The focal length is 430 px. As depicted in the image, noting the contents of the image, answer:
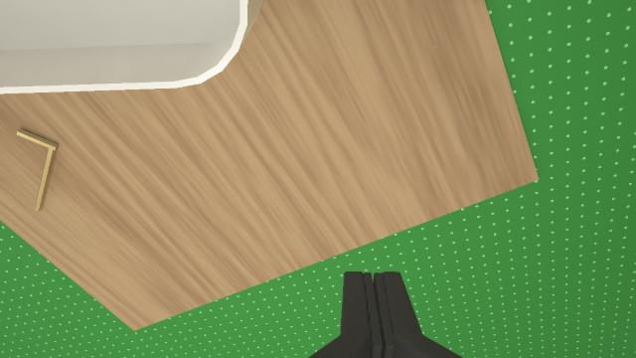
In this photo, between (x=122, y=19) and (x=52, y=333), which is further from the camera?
(x=52, y=333)

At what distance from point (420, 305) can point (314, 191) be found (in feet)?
0.43

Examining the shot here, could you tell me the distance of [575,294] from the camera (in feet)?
1.00

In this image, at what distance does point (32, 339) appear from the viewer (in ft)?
1.14

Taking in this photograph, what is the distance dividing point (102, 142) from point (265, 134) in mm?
93

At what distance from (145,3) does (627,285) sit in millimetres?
349

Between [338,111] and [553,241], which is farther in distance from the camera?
[553,241]

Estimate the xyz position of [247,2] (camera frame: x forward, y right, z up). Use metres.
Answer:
(0.148, -0.024, 0.061)

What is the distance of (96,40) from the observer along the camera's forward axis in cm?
20.6

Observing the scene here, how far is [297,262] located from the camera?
0.953 feet

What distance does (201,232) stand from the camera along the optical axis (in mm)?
277

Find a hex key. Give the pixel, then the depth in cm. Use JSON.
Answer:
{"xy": [47, 165], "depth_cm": 24.6}

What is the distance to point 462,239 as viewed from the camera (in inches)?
10.96

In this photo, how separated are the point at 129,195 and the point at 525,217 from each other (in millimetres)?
245

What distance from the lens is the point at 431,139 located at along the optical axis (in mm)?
236

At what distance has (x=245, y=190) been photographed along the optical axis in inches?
10.16

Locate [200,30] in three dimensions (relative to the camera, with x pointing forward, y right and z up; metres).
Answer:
(0.203, -0.056, 0.070)

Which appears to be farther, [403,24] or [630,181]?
[630,181]
